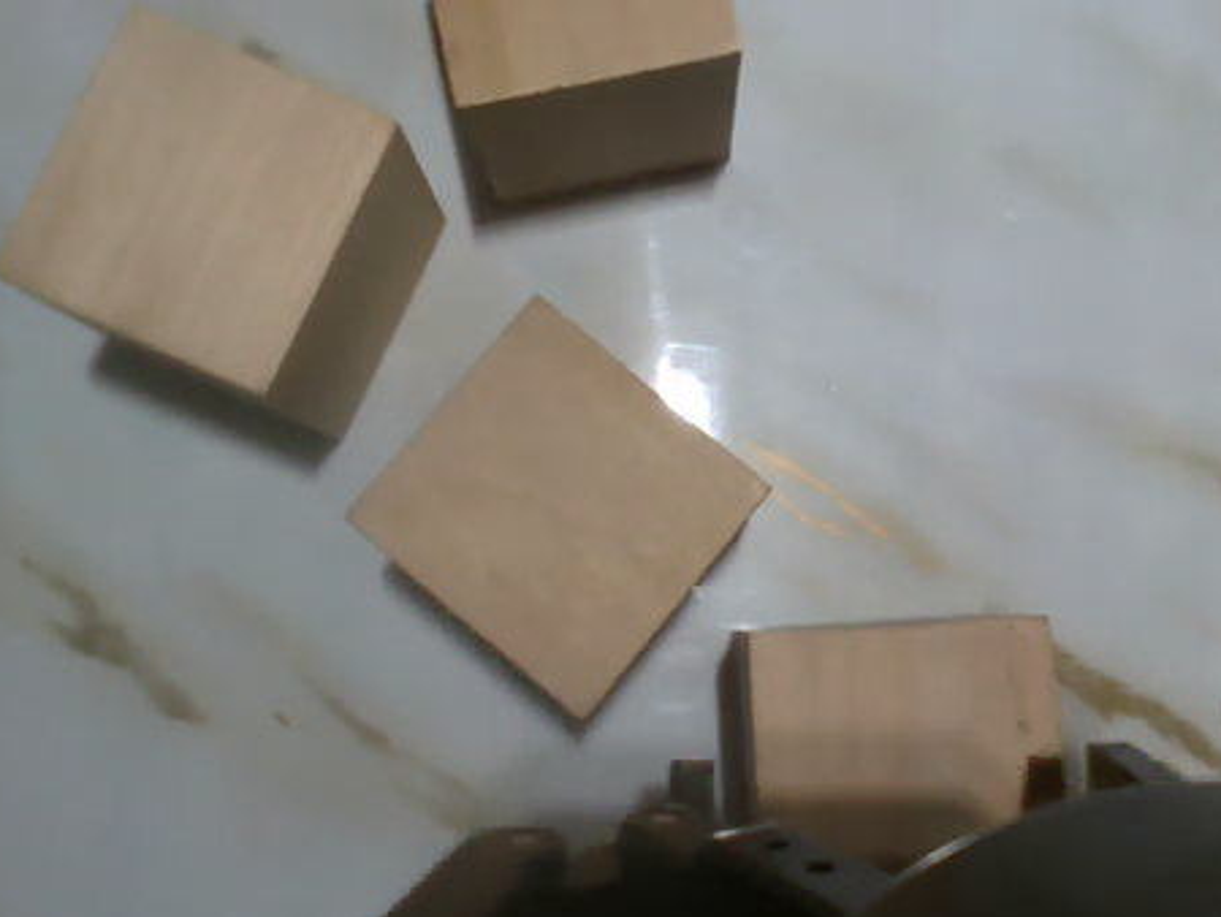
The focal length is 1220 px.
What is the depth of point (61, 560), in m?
0.287
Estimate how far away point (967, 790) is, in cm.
23.1
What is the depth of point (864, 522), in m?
0.295
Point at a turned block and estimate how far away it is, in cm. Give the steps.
Pixel: (590, 80)
Edges: (451, 100), (733, 100)
Size in the image = 733 - 451 = 282 px
Physical size ≈ 6.2 cm
Depth = focal length · physical size / size in the image = 1220 · 6.2 / 282 = 26.8 cm
